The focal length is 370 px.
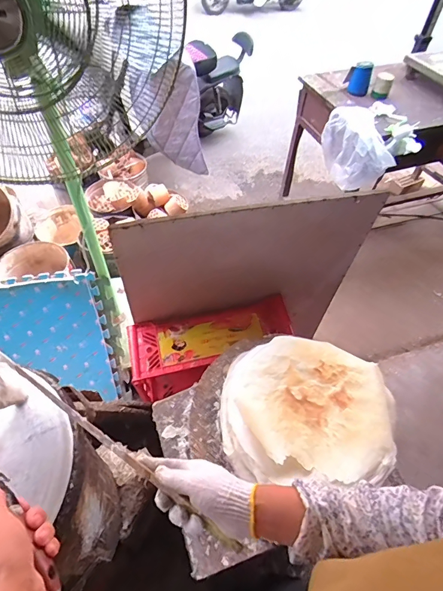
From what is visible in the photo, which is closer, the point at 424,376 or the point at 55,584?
the point at 55,584

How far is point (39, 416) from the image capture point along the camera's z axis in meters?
0.591

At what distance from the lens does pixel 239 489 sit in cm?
43.7

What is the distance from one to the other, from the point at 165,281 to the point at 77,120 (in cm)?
132.6

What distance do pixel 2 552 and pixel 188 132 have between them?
1.977m

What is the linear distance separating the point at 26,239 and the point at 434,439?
1.949 m

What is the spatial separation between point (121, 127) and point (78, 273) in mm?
1120

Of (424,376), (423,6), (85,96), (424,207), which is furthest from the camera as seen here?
(424,207)

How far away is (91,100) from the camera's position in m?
1.830

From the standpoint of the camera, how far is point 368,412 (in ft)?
2.649

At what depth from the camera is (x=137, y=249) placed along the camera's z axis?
879mm

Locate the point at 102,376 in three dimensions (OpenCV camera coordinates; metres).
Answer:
(-0.447, 0.304, 1.378)

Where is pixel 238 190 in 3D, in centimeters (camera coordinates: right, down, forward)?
(11.2, -69.4, 243.0)

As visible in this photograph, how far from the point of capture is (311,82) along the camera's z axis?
156.5cm

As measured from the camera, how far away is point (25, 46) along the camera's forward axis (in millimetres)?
601

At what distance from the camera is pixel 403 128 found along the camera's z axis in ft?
4.439

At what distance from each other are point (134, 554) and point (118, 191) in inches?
60.10

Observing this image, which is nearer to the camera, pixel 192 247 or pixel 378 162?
pixel 192 247

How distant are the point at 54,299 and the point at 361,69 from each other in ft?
4.663

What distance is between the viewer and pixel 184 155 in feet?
6.866

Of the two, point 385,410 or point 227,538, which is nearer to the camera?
point 227,538

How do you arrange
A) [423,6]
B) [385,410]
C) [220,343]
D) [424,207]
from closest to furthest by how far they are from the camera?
1. [385,410]
2. [220,343]
3. [423,6]
4. [424,207]

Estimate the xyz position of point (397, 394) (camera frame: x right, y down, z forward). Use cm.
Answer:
(76.0, 42.9, 158.9)
